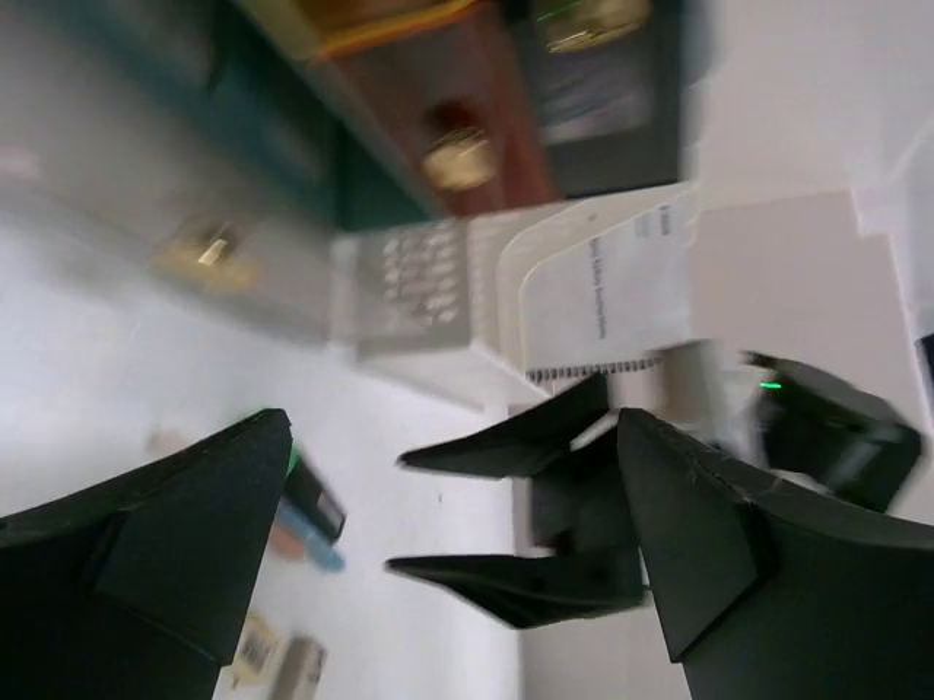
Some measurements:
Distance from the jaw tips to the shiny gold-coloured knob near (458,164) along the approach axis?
Estimated 175 mm.
